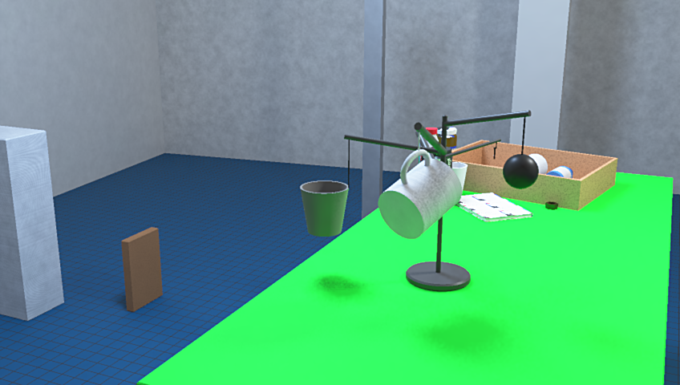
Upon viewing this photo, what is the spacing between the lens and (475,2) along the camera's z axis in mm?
4435

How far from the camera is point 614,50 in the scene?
4.267m

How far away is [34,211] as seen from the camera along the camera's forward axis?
8.654 feet

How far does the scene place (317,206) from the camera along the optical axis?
128.6 cm

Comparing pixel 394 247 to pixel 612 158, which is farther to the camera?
pixel 612 158

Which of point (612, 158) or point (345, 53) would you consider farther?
point (345, 53)

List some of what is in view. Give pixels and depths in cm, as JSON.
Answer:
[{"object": "cup", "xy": [324, 206], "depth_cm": 128.4}, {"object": "ball", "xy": [520, 171], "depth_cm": 114.7}]

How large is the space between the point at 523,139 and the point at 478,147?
0.498 ft

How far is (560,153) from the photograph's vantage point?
204.6 centimetres

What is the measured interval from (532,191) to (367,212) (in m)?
1.735

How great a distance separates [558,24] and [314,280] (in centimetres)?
259.6

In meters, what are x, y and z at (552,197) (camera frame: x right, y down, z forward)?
(0.518, 0.013, 1.780)

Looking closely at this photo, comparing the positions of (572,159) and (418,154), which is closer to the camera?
(418,154)

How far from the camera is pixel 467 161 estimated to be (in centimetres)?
211.9

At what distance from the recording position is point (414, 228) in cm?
113.9

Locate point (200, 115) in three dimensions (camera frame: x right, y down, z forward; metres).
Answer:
(-0.995, -0.553, 5.210)

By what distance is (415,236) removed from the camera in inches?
45.21

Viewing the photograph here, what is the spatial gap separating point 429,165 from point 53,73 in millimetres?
3535
